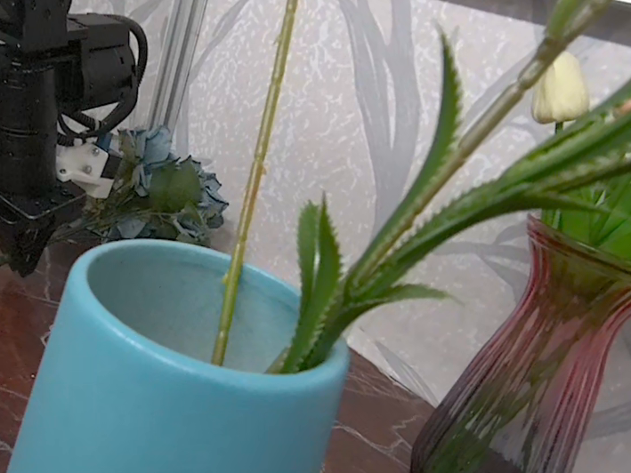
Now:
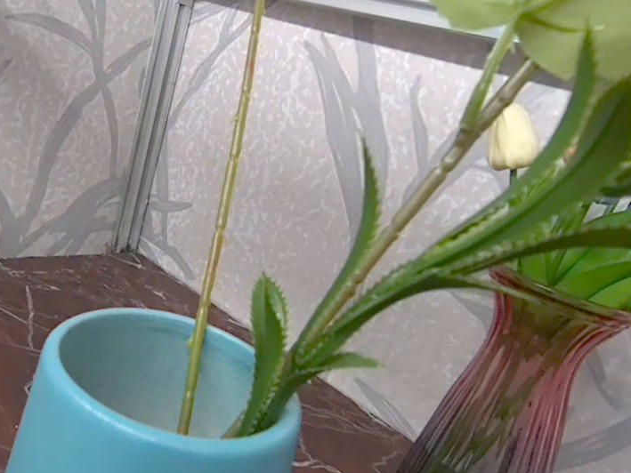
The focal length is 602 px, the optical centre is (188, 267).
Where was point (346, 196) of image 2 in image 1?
[374, 154]
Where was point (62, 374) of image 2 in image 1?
[92, 300]
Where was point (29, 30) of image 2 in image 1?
out of view
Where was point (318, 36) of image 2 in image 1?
out of view
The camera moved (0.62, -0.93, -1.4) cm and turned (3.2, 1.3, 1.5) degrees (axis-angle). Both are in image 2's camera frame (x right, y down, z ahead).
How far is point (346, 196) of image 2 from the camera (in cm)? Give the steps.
Same point in image 1: (374, 154)
Lens distortion: small, but non-square pixels can throw off triangulation
Depth ~ 71.7 cm
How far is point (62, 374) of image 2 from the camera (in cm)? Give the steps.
Same point in image 1: (92, 300)
Lens distortion: small, but non-square pixels can throw off triangulation
Depth ~ 14.3 cm
